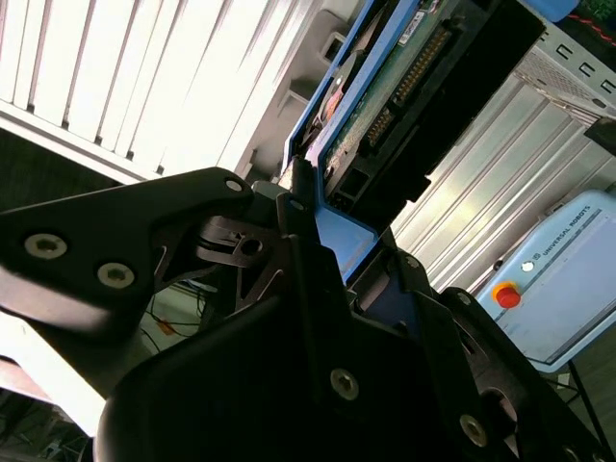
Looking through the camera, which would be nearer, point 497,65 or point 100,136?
point 497,65

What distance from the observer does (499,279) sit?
51.7cm

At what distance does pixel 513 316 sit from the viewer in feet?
1.82

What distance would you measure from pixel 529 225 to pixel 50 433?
2.51m

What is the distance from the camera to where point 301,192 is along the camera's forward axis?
13.4cm

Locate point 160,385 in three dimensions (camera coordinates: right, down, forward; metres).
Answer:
(-0.023, 0.025, 0.060)

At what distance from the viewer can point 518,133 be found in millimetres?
450

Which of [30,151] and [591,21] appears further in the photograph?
[30,151]

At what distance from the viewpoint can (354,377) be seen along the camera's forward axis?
74 mm

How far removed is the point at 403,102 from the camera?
11.9cm

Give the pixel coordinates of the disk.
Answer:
(333, 104)

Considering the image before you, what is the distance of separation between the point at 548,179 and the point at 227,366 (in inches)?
20.86

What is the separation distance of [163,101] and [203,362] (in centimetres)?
43.5

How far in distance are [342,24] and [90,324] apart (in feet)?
1.30

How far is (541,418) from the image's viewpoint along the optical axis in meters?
0.09

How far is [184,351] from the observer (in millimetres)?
67

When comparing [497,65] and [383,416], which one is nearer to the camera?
[383,416]

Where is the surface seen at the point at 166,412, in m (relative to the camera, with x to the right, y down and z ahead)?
(-0.021, 0.028, 0.057)
